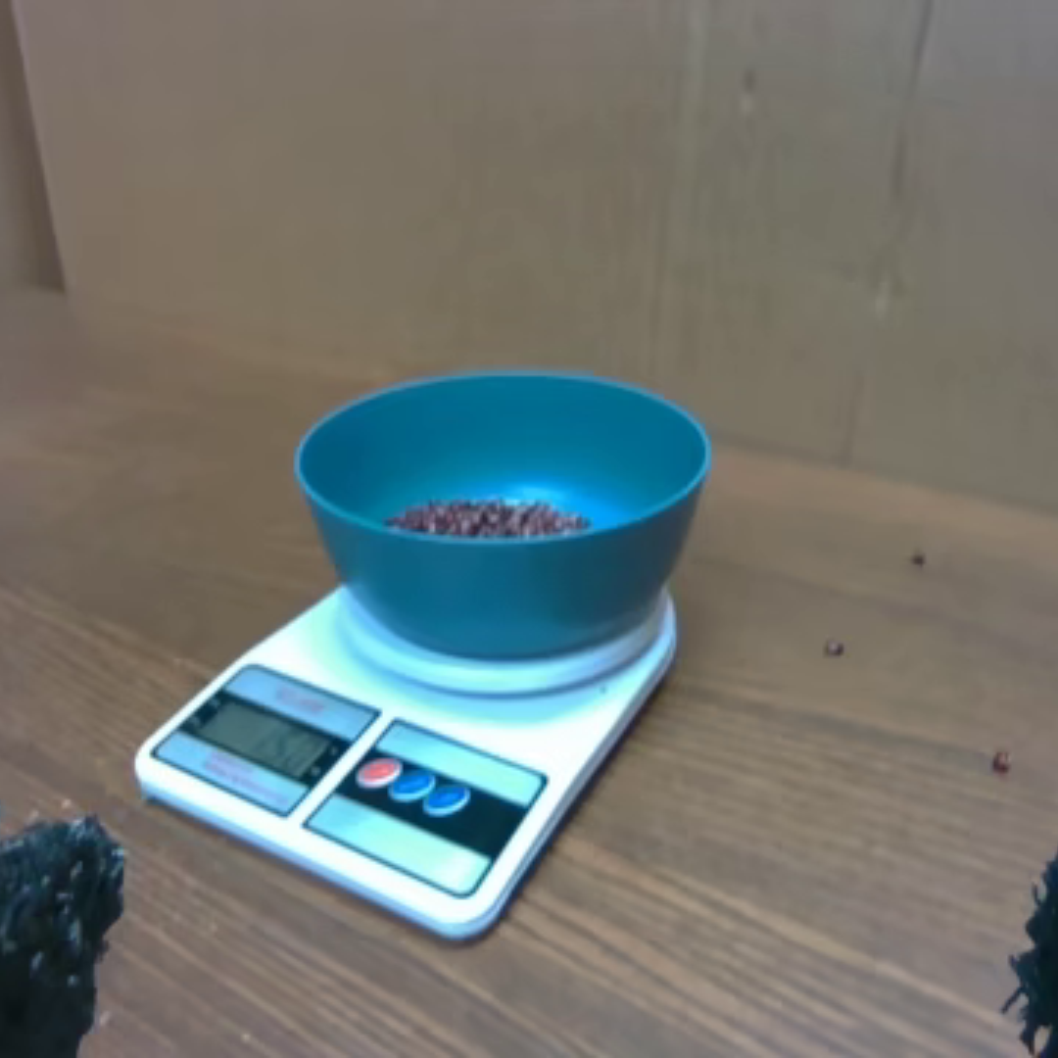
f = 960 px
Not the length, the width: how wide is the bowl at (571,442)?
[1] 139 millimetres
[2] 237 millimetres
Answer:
1
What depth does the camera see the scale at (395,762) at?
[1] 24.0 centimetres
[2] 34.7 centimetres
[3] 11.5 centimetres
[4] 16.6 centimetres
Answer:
2
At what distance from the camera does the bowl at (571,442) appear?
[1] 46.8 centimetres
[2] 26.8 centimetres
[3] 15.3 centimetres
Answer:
1
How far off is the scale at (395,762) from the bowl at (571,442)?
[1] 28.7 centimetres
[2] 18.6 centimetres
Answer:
2
